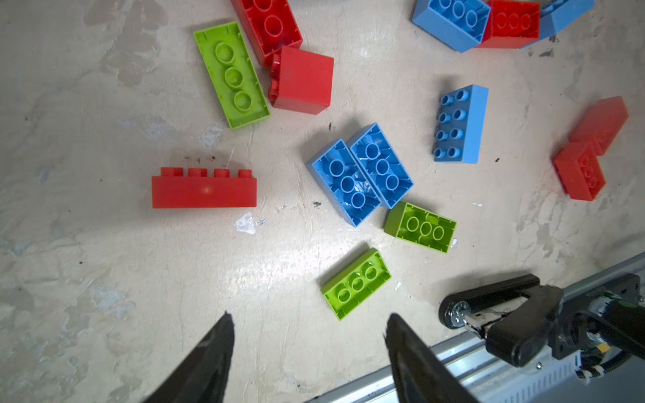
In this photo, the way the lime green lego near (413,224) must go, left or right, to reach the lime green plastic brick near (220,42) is left.
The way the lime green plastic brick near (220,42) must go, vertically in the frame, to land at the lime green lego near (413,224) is down.
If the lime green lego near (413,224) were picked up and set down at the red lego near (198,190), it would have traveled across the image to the left.
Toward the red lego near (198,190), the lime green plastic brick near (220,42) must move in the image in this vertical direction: down.
